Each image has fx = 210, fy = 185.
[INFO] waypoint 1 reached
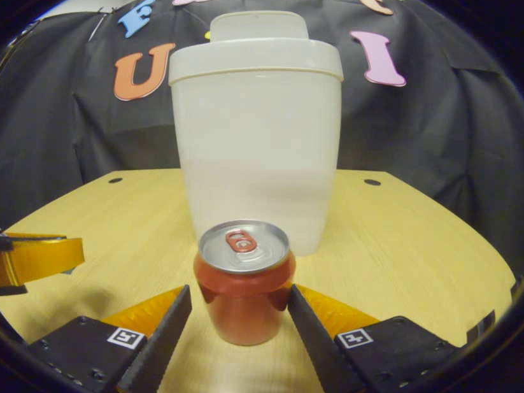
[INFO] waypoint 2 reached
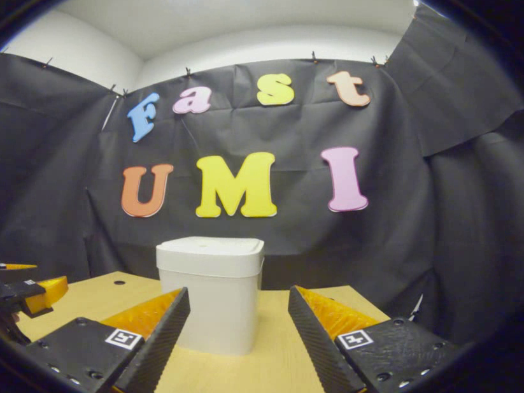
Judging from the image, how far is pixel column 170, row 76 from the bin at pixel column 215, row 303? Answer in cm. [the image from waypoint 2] 158.9
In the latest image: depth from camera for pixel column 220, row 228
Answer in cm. 84.1
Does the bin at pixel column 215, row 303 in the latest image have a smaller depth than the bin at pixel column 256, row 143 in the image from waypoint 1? no
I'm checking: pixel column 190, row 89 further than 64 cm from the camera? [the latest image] yes
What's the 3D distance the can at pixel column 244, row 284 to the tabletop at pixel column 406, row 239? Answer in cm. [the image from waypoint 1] 32.3
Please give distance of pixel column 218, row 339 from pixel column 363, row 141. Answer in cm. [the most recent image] 92.0
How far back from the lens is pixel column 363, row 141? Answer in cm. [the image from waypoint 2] 77.4
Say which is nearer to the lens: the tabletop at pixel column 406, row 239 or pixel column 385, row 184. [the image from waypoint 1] tabletop at pixel column 406, row 239
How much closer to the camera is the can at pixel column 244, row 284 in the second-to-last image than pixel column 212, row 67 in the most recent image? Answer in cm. 96.7
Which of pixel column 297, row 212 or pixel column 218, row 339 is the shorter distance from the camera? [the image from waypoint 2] pixel column 218, row 339
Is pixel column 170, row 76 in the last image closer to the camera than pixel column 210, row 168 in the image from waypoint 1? no
